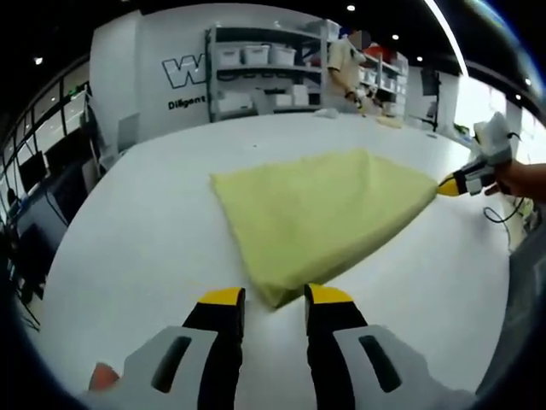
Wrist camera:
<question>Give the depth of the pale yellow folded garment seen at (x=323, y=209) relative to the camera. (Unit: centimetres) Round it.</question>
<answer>Approx. 21 centimetres</answer>
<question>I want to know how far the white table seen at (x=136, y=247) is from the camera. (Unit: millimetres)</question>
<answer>Approx. 165 millimetres</answer>
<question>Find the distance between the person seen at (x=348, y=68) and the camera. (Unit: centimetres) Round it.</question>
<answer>Approx. 111 centimetres</answer>
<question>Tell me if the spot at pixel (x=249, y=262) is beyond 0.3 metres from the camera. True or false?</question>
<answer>False</answer>
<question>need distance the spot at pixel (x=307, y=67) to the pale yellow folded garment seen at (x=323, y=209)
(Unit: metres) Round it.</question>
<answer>Approx. 2.40 metres</answer>
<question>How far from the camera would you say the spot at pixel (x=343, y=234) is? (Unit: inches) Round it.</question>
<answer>Approx. 7 inches</answer>
